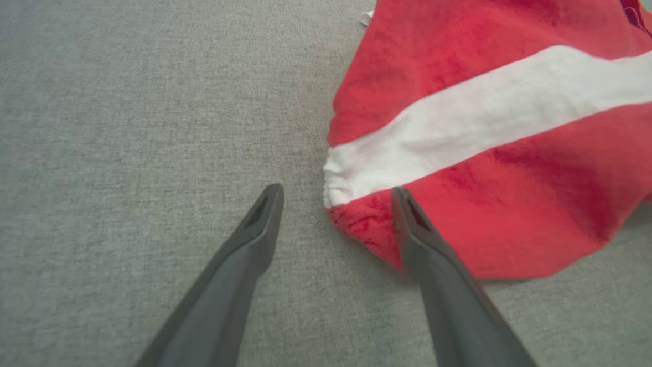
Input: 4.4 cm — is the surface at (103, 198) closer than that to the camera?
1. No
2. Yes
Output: 1
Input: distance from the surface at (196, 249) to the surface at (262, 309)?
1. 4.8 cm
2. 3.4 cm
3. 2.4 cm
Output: 2
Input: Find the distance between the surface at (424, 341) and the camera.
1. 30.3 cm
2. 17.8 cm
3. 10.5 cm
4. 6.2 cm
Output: 3
